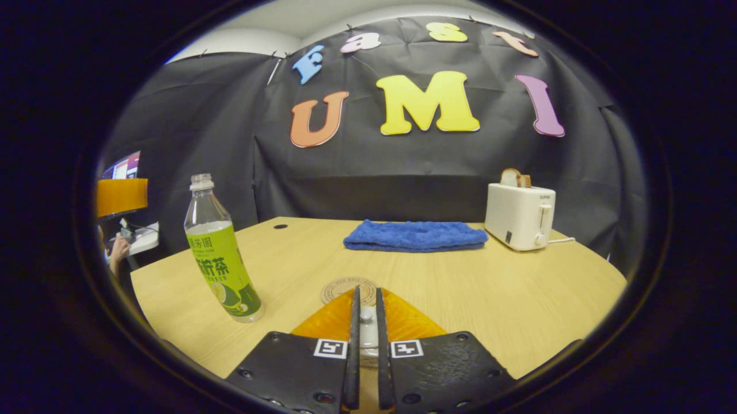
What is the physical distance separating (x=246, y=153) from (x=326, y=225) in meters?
0.756

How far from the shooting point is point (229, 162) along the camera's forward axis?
81.2 centimetres

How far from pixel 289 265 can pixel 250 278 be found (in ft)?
0.314

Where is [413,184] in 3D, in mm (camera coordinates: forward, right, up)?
(627, 152, 103)

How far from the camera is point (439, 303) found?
0.736 ft

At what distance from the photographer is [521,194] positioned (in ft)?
1.023

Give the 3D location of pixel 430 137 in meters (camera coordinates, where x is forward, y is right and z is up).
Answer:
(0.580, 0.212, 0.291)

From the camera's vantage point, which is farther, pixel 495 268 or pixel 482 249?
pixel 482 249

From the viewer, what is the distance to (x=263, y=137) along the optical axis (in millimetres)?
869

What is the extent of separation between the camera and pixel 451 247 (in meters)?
0.413

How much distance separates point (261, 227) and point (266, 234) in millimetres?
125

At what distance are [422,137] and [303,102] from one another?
0.703 m

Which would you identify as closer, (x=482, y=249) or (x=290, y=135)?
(x=482, y=249)

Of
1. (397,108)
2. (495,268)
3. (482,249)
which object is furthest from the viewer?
(397,108)

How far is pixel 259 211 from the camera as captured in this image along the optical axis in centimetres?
94.7

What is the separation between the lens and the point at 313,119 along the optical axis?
77.5 centimetres

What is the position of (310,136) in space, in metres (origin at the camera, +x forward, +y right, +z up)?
(0.783, -0.283, 0.400)

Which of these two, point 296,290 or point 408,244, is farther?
point 408,244

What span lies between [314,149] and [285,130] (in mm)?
274

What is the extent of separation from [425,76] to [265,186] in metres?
1.013

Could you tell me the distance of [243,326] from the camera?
0.154 m

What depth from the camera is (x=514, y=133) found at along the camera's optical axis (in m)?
0.432

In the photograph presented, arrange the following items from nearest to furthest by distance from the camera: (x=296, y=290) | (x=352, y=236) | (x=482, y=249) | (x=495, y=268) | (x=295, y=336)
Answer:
(x=295, y=336)
(x=296, y=290)
(x=495, y=268)
(x=482, y=249)
(x=352, y=236)
